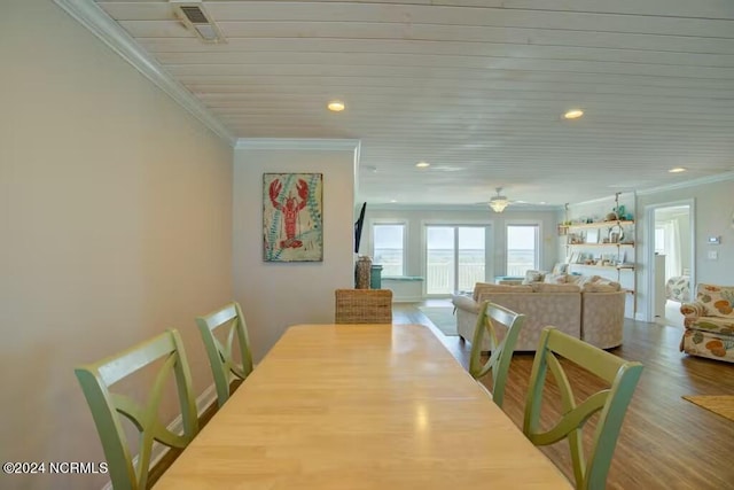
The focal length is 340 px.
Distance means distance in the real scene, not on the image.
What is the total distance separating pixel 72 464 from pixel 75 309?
0.66 metres

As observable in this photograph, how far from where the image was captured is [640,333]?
5.13 m

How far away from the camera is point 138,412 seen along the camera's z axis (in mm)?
915

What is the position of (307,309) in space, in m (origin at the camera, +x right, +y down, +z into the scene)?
(-0.58, 0.63, 3.35)

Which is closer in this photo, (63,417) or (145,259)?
(63,417)

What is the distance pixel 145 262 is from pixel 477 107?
2430 millimetres

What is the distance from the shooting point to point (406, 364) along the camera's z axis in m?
1.39

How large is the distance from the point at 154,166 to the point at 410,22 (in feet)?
5.38

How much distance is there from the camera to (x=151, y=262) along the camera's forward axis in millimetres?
2010

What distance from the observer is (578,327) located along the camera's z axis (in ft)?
14.1

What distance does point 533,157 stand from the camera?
393cm

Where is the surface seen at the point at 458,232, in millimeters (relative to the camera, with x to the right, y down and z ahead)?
(2318, -321, 8695)

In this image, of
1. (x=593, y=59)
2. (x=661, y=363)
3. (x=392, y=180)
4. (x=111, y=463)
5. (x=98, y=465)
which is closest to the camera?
(x=111, y=463)

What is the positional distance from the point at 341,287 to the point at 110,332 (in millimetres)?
1983

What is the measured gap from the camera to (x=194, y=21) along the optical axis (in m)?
1.55

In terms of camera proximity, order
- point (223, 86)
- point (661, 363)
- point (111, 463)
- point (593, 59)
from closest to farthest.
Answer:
point (111, 463)
point (593, 59)
point (223, 86)
point (661, 363)

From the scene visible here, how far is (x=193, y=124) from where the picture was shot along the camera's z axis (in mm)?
2516

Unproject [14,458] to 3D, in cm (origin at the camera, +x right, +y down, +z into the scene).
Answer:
(-123, 75, 120)

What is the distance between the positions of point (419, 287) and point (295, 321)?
5214 mm

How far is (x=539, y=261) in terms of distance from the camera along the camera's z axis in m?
8.66

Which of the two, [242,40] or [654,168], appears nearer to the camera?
[242,40]

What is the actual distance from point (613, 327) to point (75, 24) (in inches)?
223

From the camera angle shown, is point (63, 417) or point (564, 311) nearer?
point (63, 417)
